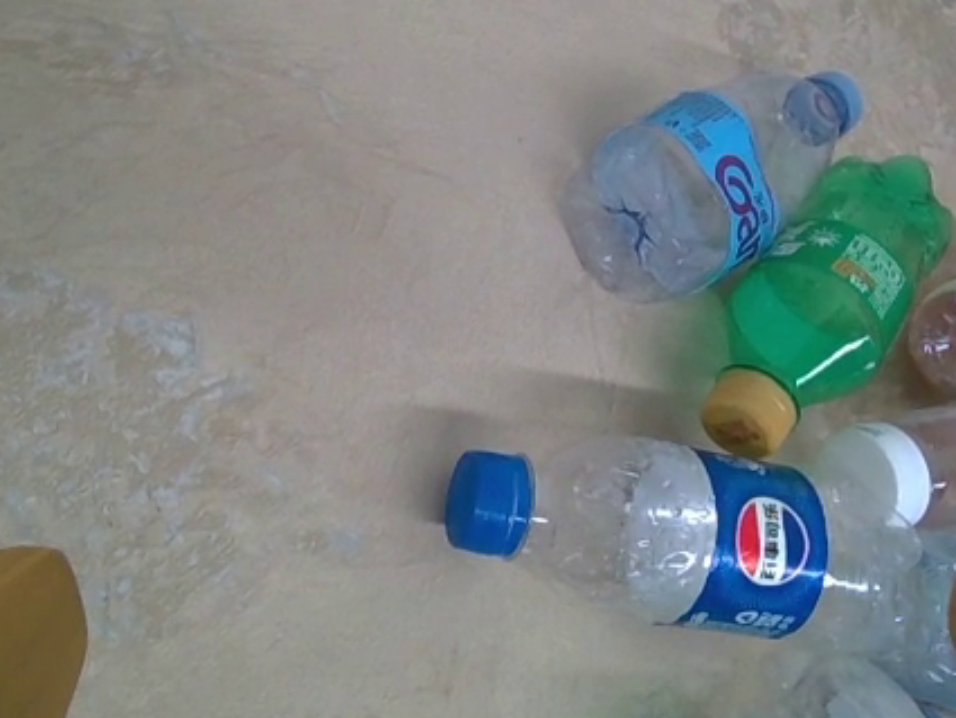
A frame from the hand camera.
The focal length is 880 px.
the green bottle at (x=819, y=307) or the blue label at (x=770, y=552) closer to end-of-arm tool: blue label
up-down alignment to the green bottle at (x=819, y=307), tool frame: 8.6 cm down
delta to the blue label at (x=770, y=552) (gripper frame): 8.1 cm right, 12.6 cm down and 13.1 cm forward
